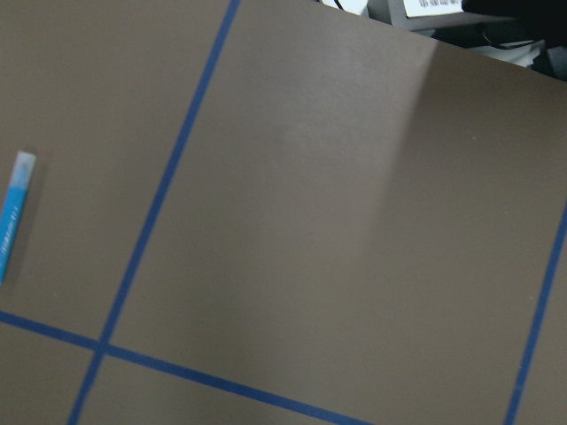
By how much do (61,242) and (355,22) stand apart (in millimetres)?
372

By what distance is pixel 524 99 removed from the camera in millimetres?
432

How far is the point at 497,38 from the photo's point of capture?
1.605 feet

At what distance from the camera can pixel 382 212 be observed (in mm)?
413

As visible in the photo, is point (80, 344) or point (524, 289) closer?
point (80, 344)

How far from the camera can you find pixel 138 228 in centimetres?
40.0

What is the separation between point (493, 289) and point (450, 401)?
0.387ft

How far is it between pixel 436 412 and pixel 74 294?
368 mm

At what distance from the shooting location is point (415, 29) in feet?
1.547

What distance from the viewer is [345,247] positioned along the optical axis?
0.409 meters

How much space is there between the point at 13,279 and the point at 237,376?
234 mm

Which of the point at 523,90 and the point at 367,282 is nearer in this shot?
the point at 367,282

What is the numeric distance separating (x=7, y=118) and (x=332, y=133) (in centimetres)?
32.5

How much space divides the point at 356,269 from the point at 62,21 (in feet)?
1.281

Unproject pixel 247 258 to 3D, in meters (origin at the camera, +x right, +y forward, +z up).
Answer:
(-0.036, 0.403, -0.046)

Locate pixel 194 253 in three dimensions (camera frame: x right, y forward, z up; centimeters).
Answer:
(-8.8, 40.1, -4.2)

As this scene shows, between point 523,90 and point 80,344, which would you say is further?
point 523,90

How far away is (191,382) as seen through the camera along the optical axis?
390 millimetres

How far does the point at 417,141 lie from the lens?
0.422 m

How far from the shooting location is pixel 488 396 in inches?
15.83

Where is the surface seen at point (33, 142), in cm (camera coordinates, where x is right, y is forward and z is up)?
(-24.7, 40.3, 6.8)
